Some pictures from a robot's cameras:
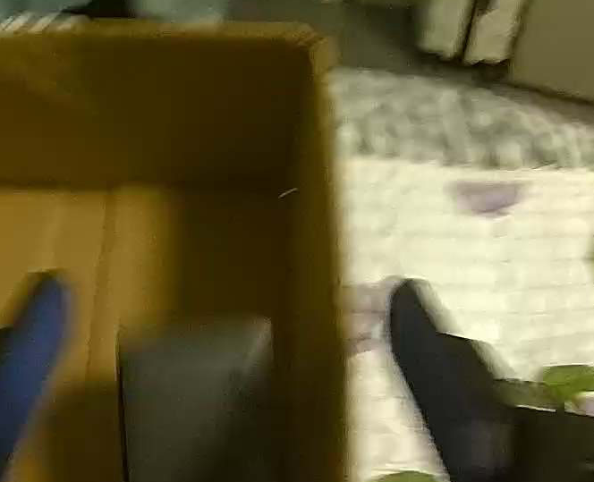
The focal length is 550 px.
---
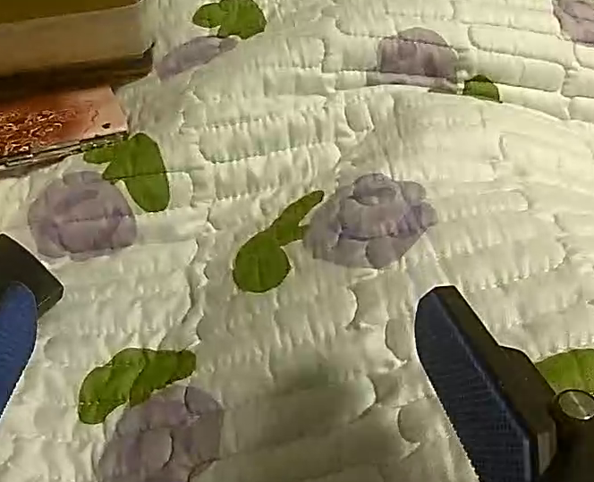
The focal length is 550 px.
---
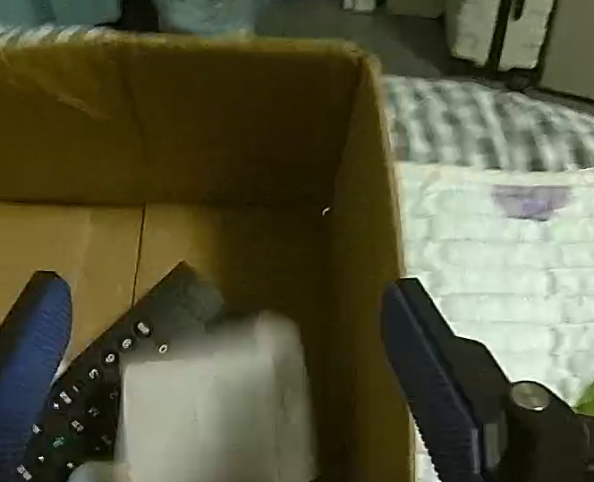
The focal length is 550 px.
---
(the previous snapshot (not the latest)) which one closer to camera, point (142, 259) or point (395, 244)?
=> point (395, 244)
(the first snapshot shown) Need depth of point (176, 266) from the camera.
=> Its depth is about 25.5 cm.
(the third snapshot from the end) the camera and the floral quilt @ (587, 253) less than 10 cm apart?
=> no
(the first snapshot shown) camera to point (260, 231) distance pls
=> 26.8 cm or so.
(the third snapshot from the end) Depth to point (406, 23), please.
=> Depth: 181.4 cm.
